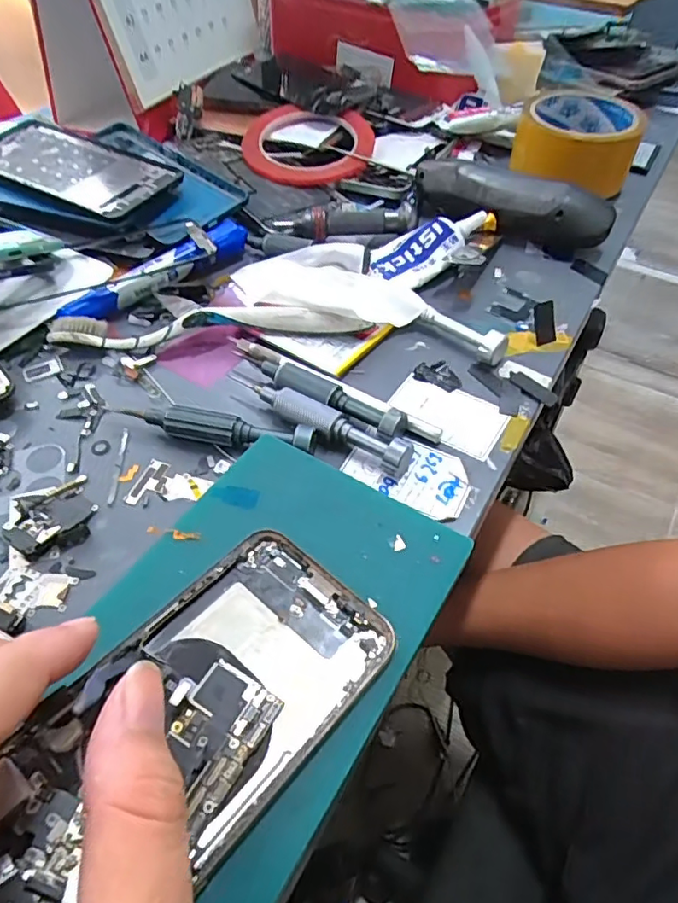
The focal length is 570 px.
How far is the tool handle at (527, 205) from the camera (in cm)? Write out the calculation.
Edge pixels: (415, 174), (610, 232)
Physical size across the view: about 14.7 cm
Apparent size = sqrt((610 - 415)^2 + (232 - 174)^2) = 203 px
Distance = focal length * physical size / apparent size = 570 * 14.7 / 203 = 41.3 cm
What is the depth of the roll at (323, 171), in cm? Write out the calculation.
Edge pixels: (242, 141), (373, 153)
Physical size across the view: about 10.9 cm
Apparent size = sqrt((373 - 242)^2 + (153 - 141)^2) = 132 px
Distance = focal length * physical size / apparent size = 570 * 10.9 / 132 = 47.1 cm
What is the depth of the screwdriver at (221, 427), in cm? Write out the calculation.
Edge pixels: (101, 408), (316, 446)
Physical size across the view: about 10.7 cm
Apparent size = sqrt((316 - 101)^2 + (446 - 408)^2) = 218 px
Distance = focal length * physical size / apparent size = 570 * 10.7 / 218 = 28.0 cm
